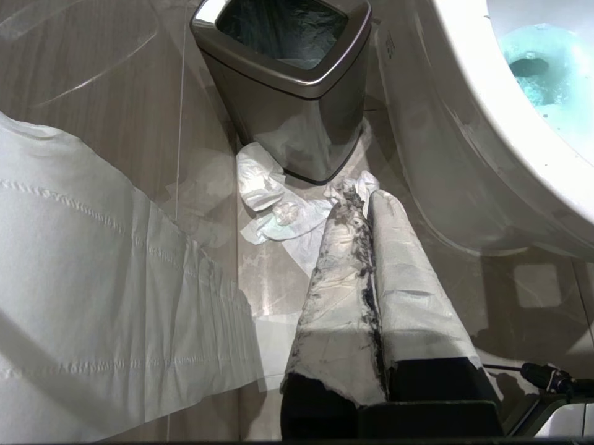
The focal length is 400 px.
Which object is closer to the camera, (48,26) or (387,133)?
(48,26)

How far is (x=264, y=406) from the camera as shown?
667 mm

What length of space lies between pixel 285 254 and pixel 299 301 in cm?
9.4

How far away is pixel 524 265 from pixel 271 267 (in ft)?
1.531

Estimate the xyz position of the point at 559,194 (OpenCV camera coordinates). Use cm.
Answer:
(13.9, -1.5, 20.1)

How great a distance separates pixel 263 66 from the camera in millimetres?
531

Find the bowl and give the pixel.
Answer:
(489,161)

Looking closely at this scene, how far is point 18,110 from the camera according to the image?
298mm

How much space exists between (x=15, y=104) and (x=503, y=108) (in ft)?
1.050

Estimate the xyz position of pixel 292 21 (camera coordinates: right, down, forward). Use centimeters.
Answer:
(-0.5, -30.7, 61.9)

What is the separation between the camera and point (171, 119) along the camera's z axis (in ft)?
1.637

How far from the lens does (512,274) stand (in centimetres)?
70.1

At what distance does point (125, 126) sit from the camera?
41.3 centimetres

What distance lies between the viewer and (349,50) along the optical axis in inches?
20.52

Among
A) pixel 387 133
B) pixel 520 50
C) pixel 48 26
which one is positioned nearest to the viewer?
pixel 48 26

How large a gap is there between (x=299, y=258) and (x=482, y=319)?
34.5 cm

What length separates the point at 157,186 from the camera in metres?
0.456
